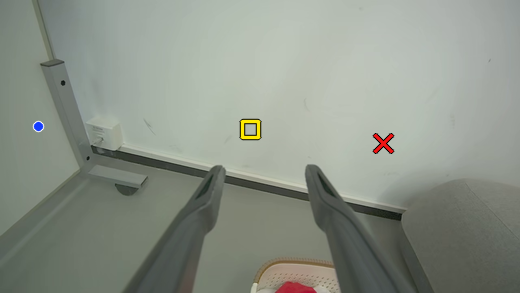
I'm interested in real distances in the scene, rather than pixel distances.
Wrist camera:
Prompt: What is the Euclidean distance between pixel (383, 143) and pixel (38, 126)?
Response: around 91.7 centimetres

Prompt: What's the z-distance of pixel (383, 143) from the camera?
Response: around 62.3 centimetres

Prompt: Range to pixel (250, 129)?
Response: around 63.6 centimetres

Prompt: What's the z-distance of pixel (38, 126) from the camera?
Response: around 42.4 centimetres

